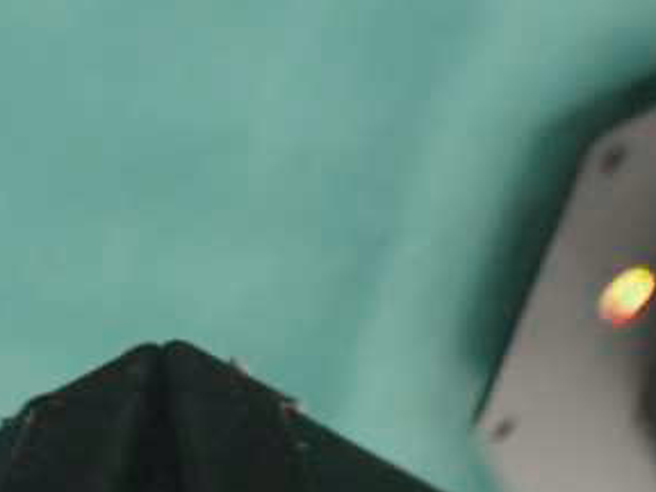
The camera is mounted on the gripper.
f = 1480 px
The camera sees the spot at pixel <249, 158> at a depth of 15.8 inches.
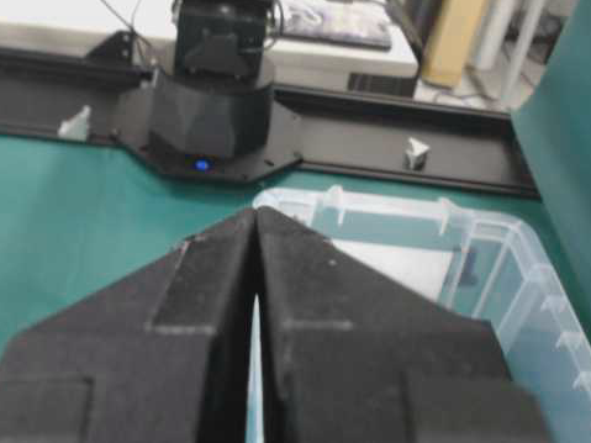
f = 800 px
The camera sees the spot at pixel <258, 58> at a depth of 30.0 inches.
